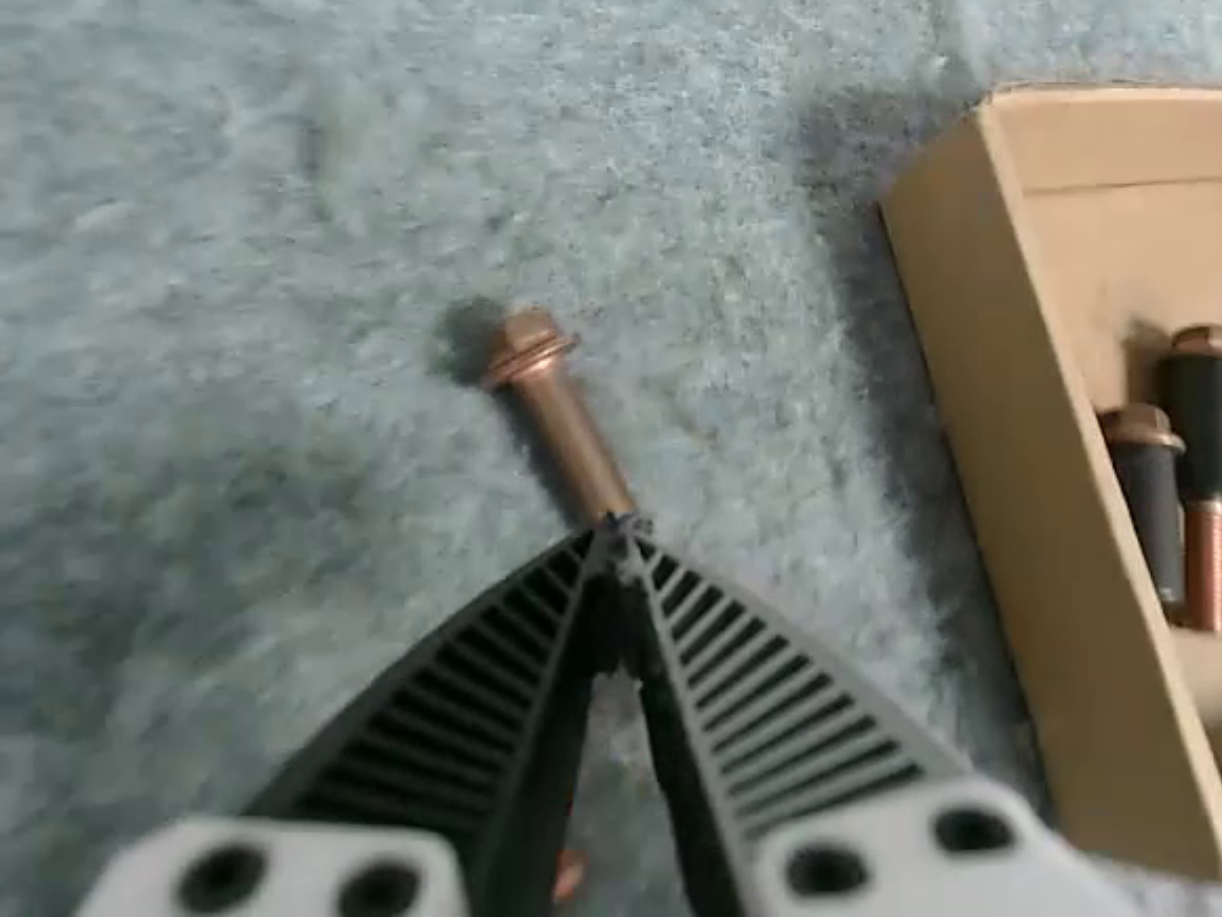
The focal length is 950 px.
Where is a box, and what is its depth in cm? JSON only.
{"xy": [1079, 222], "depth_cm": 24.4}
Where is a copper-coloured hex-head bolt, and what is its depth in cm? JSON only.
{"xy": [531, 348], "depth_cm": 16.7}
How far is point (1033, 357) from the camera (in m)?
0.18
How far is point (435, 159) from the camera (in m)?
0.19
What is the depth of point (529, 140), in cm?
19.5
